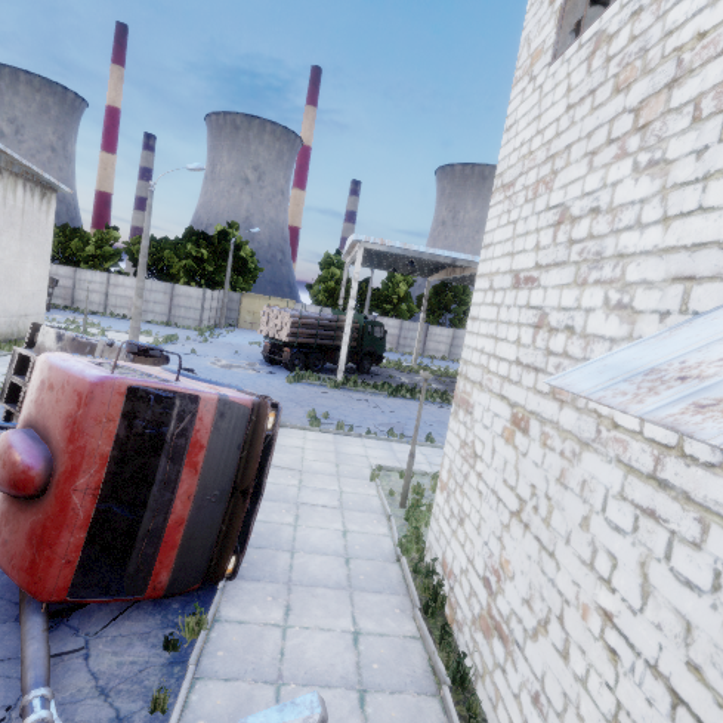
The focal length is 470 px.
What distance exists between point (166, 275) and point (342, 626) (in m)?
43.1

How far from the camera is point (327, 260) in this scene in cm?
6572

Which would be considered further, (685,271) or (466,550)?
(466,550)

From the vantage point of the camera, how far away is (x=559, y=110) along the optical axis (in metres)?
6.18

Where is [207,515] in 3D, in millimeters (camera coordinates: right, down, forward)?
(-2177, 2173, 6763)

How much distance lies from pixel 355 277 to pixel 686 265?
74.9 ft

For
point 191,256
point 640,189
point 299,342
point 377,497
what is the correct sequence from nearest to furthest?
point 640,189
point 377,497
point 299,342
point 191,256

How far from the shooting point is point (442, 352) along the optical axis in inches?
2125

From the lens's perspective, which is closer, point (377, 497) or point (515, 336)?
point (515, 336)

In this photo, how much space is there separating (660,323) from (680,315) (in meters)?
0.21

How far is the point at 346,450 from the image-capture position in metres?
15.2

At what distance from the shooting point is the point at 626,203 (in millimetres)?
4479

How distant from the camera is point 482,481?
22.6 feet

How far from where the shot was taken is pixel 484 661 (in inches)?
237

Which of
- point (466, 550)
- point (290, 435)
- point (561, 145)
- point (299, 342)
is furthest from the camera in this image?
point (299, 342)

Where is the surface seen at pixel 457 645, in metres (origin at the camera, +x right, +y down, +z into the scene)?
(1.40, 4.11, 6.93)

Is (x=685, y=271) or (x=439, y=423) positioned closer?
(x=685, y=271)

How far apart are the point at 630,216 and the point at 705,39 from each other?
4.65 ft

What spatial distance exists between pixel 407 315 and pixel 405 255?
95.1ft

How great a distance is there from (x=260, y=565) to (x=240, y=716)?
2.92 metres

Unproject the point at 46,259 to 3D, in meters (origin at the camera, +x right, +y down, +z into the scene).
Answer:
(-16.77, -5.47, 25.21)

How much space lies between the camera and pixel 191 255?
44.9 meters

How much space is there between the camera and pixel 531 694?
16.0ft
